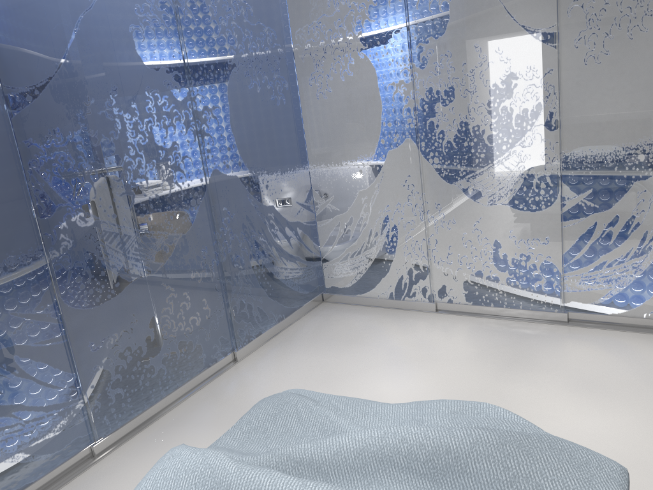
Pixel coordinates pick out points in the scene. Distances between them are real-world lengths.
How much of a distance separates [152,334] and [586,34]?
284cm

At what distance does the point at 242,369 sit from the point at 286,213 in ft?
3.72

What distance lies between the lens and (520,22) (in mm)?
3179

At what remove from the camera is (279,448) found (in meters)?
1.75

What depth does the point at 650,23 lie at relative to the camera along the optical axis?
2.89 metres

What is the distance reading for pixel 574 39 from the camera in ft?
10.1

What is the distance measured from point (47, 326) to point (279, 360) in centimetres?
144

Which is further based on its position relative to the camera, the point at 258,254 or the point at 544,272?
the point at 258,254

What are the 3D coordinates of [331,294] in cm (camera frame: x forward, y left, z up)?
(439, -4, -38)

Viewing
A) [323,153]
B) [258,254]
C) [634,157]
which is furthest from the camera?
[323,153]

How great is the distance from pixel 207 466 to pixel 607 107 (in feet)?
9.07

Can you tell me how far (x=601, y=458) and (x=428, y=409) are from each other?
1.76 feet

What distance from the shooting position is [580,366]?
3.02 metres

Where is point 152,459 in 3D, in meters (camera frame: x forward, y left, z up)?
(2.70, 0.83, -1.02)

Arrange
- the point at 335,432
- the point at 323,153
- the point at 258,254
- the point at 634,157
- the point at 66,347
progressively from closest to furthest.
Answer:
the point at 335,432 → the point at 66,347 → the point at 634,157 → the point at 258,254 → the point at 323,153

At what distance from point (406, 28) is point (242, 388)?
2.39 meters

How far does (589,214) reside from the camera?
10.8 feet

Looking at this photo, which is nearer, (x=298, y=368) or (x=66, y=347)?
(x=66, y=347)

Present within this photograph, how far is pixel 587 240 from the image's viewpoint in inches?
132

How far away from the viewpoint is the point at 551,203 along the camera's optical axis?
3.37 meters

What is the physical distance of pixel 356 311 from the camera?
165 inches

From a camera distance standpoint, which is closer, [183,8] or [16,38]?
[16,38]

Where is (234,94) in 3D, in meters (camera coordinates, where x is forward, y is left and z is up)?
(3.50, 0.57, 0.93)
